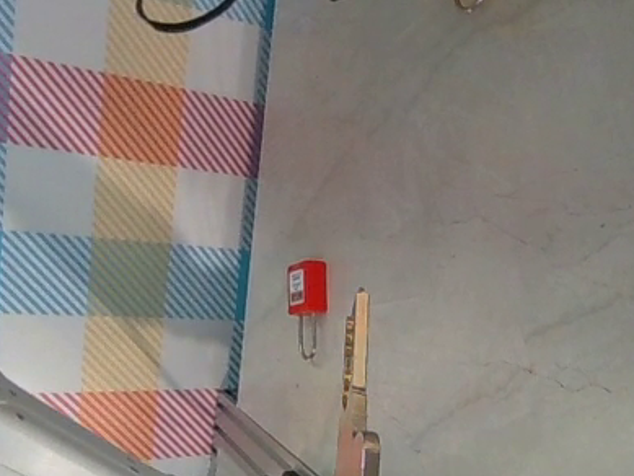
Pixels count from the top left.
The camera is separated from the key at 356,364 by four inches.
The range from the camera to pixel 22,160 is twenty-six inches.
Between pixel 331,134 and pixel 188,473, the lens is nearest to pixel 331,134.
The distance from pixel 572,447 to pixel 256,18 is twenty-four inches.
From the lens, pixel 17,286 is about twenty-seven inches away.
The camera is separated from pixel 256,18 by thirty inches.
